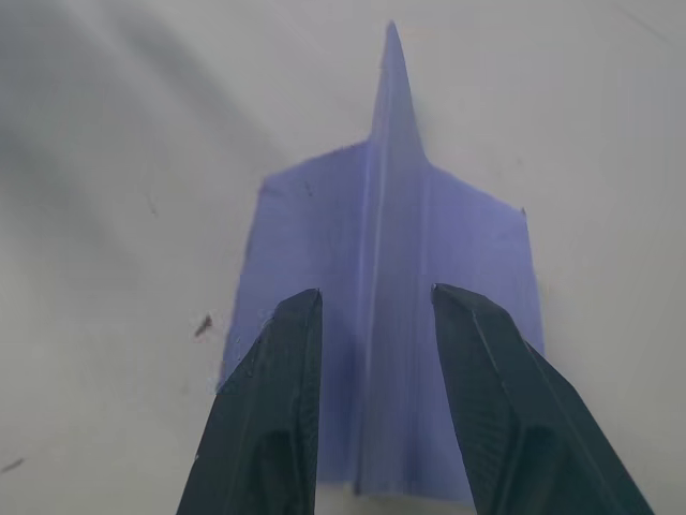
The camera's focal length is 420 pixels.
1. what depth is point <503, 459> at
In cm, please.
6.3 cm
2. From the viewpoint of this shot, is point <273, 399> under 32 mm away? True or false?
false
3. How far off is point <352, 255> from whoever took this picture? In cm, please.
12.1 cm
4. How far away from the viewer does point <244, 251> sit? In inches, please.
5.5 in
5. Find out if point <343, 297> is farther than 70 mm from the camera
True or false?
true
